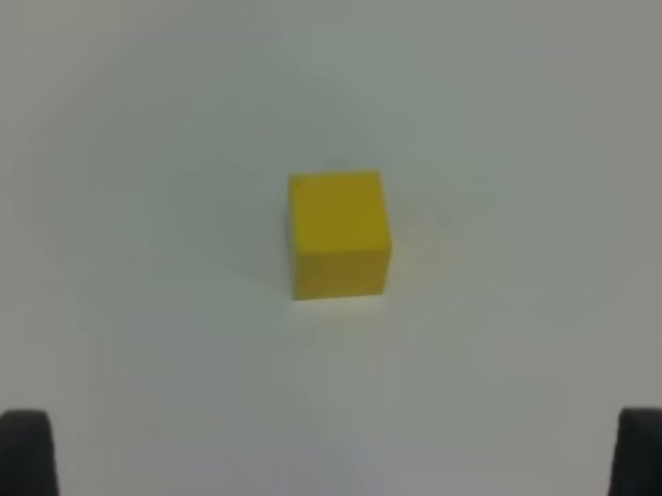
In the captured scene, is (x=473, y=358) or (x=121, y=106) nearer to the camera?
(x=473, y=358)

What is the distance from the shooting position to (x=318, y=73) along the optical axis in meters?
0.457

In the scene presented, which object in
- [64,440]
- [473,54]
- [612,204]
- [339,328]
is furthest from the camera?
[473,54]

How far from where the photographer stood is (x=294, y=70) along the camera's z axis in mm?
457

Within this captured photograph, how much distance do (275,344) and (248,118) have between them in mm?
124

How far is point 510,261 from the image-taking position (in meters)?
0.402

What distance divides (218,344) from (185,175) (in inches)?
3.52

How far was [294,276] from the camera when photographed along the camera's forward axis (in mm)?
374

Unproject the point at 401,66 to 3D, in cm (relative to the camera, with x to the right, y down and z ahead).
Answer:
(3.7, -9.4, 46.5)

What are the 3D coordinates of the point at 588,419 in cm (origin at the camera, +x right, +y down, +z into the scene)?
(10.1, 6.7, 36.2)

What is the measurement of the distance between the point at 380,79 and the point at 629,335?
0.174 metres

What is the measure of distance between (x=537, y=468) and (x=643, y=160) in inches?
6.78

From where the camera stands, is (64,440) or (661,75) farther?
(661,75)

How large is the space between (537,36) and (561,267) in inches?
5.81

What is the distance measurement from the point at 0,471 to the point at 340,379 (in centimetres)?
26.2

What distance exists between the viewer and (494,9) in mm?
493

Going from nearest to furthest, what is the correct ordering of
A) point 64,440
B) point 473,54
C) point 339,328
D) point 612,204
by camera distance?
1. point 64,440
2. point 339,328
3. point 612,204
4. point 473,54

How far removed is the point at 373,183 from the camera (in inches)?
14.84

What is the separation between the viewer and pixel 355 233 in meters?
0.363

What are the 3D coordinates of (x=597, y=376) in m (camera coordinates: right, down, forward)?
(0.108, 0.052, 0.373)

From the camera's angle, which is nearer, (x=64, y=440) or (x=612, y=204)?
(x=64, y=440)

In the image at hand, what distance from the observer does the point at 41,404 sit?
348mm

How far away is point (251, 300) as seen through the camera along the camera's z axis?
0.381 m
